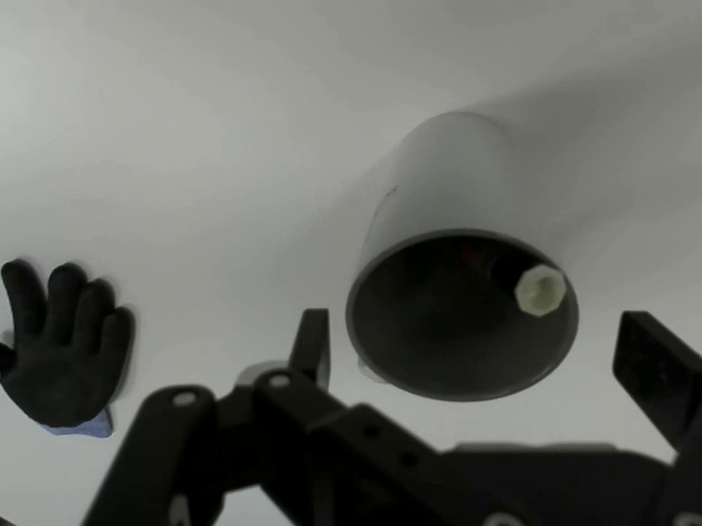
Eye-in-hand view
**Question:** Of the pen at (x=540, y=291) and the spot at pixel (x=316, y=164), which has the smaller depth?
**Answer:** pen at (x=540, y=291)

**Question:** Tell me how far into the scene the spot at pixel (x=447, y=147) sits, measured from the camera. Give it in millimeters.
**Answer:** 236

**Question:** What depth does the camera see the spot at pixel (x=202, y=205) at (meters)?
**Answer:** 0.338

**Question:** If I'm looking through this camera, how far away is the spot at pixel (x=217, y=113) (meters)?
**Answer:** 0.300

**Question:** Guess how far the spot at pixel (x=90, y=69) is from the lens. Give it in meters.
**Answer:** 0.294

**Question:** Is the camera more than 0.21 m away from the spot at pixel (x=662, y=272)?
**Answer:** yep

